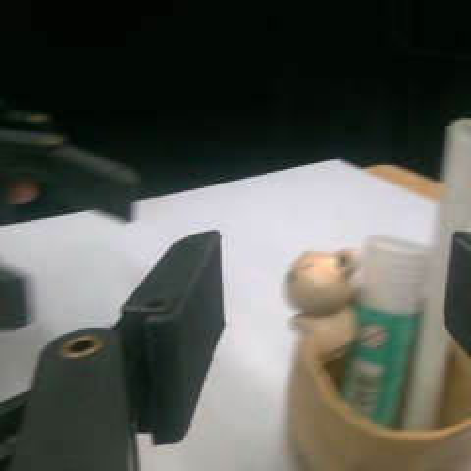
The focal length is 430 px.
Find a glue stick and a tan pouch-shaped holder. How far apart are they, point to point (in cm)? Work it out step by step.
Glue stick: at (395, 261), depth: about 16.0 cm
Tan pouch-shaped holder: at (338, 442), depth: about 13.5 cm
Offset across the image: about 6.1 cm
Depth offset = 16.0 - 13.5 = 2.5 cm
Total distance = sqrt(offset across the image^2 + depth offset^2) = sqrt(6.1^2 + 2.5^2) = 6.6 cm
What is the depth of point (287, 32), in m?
1.17
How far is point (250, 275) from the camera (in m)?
0.33
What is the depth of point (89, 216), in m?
0.41
